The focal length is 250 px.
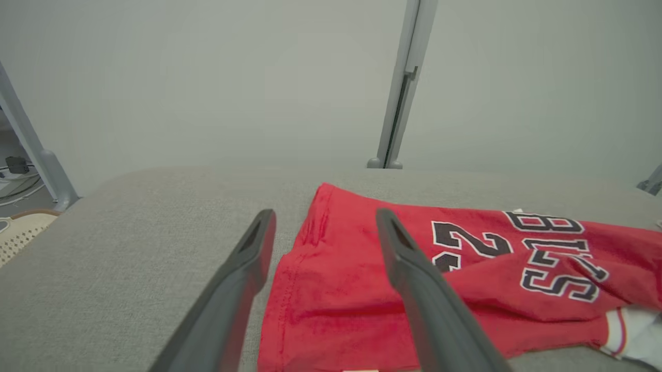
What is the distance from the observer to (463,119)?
721 millimetres

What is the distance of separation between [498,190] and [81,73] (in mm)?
956

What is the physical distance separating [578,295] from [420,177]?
0.854ft

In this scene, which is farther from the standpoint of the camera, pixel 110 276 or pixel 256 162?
pixel 256 162

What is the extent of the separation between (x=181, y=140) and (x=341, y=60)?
0.490m

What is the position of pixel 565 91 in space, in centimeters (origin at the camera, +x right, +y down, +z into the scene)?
(65.9, -29.4, 68.5)

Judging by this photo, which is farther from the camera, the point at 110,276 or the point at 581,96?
the point at 581,96

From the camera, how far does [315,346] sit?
0.186 metres

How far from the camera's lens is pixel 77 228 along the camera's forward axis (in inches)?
11.43

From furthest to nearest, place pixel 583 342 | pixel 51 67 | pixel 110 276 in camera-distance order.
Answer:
1. pixel 51 67
2. pixel 110 276
3. pixel 583 342

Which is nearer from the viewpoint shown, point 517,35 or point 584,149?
point 517,35

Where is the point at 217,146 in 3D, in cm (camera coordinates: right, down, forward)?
(-32.8, -14.3, 72.9)

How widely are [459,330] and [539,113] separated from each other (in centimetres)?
91.7

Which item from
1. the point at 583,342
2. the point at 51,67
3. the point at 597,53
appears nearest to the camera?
the point at 583,342

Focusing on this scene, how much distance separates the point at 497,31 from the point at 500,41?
26 millimetres

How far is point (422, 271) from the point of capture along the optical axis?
7.3 centimetres

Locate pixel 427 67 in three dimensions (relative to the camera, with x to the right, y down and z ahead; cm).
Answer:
(24.5, -32.7, 64.0)

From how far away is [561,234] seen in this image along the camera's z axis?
26.1 cm

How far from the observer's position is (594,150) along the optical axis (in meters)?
0.797

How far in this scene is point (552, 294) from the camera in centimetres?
21.5

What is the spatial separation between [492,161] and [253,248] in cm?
91.1

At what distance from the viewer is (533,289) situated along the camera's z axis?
21.7cm

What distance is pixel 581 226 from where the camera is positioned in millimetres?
253
